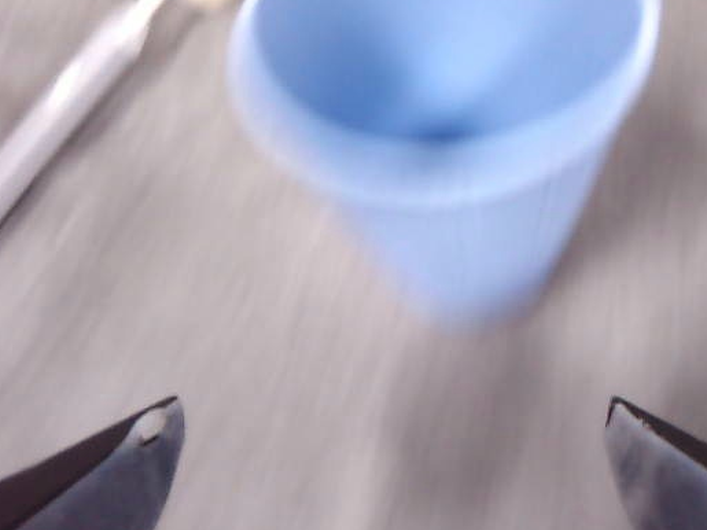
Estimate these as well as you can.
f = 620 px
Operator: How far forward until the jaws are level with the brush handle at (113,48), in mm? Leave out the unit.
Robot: 179
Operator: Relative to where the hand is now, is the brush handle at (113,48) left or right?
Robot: left
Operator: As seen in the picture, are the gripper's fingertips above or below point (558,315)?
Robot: Below.
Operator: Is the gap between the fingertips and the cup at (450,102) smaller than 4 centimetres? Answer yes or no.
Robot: No.
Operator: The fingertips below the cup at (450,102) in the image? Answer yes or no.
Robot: Yes.
